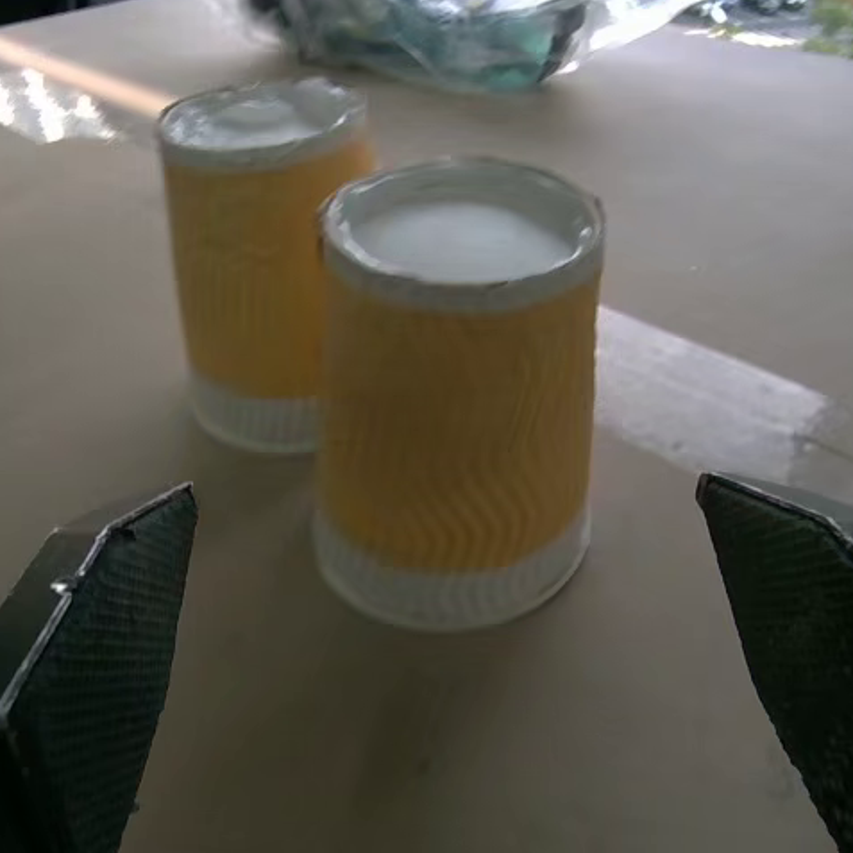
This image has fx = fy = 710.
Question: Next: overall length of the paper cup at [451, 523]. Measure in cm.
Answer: I'd put the paper cup at [451, 523] at 10.7 cm.

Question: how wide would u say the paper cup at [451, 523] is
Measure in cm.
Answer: Roughly 5.8 cm.

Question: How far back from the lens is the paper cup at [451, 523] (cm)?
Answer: Approximately 15.3 cm.

